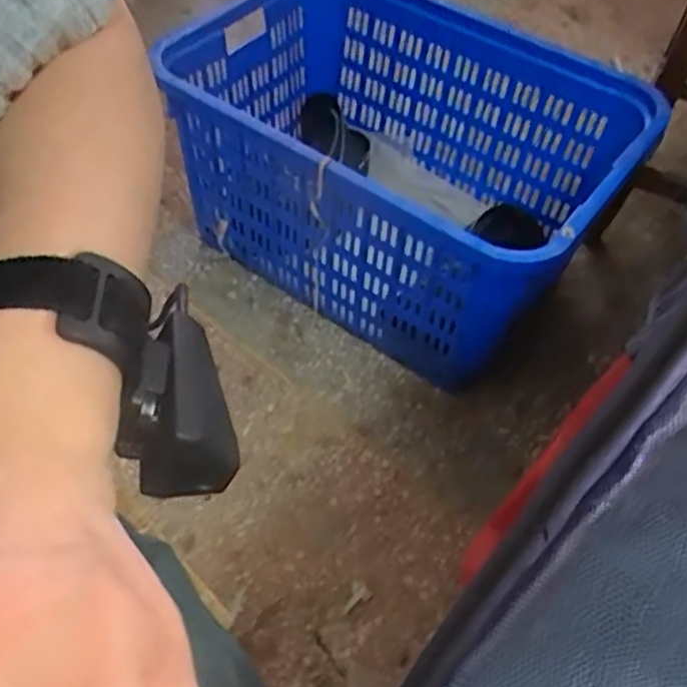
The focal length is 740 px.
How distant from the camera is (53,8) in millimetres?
260

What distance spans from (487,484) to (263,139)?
563mm

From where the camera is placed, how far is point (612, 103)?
1.061 m

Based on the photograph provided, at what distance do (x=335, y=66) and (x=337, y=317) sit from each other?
0.483 m

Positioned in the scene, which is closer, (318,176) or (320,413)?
(318,176)

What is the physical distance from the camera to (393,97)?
4.283 feet

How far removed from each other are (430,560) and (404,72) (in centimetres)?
79.8

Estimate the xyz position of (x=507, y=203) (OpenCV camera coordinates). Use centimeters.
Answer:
(28.1, -24.0, 128.7)

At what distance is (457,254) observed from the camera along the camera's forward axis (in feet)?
2.941

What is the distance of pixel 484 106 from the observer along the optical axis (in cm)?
120.0

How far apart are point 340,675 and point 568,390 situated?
0.564m

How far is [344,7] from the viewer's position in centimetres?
125.6

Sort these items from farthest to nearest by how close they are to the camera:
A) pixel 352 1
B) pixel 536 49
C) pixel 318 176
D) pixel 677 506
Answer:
pixel 352 1 → pixel 536 49 → pixel 318 176 → pixel 677 506

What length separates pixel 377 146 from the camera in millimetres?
1374

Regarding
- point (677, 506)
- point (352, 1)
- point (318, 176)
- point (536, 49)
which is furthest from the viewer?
point (352, 1)

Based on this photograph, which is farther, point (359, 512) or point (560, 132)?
point (560, 132)

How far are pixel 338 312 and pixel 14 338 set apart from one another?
941mm

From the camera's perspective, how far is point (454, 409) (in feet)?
3.516

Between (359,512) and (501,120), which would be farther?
(501,120)

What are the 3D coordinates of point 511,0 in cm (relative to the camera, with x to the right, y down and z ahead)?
(38.1, -78.1, 170.8)

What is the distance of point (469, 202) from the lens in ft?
4.330

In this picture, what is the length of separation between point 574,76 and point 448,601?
750mm

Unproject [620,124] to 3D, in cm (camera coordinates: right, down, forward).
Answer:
(39.1, -30.9, 106.5)
